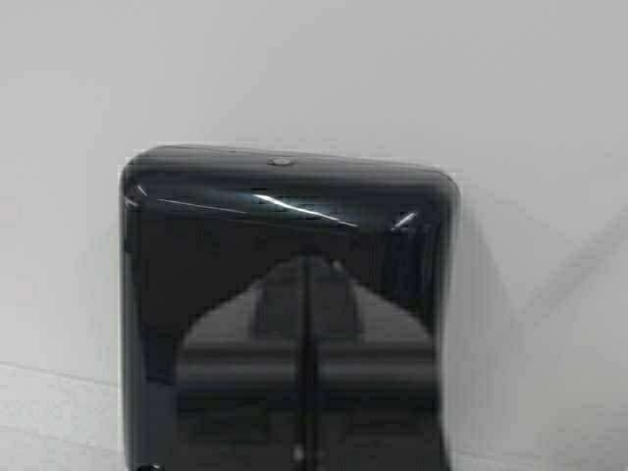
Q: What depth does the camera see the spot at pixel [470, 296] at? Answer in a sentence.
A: From the viewpoint of this photo, the spot at pixel [470, 296] is 690 millimetres away.
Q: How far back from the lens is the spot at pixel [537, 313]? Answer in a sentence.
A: The range from the camera to the spot at pixel [537, 313] is 678 millimetres.
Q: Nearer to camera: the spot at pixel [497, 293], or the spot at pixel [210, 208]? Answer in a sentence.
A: Looking at the spot at pixel [497, 293] and the spot at pixel [210, 208], the camera sits closer to the spot at pixel [210, 208].
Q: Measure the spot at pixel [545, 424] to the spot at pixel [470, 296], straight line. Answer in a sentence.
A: The segment joining the spot at pixel [545, 424] and the spot at pixel [470, 296] has a length of 163 millimetres.
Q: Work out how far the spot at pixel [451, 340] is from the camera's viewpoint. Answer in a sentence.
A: Relative to the camera, the spot at pixel [451, 340] sits at a depth of 703 millimetres.
